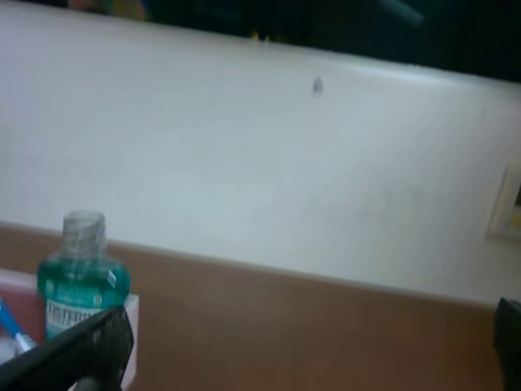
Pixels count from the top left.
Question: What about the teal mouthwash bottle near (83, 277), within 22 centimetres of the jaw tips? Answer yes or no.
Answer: No.

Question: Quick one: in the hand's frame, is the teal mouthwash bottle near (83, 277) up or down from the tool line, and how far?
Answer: Down 11.8 centimetres.

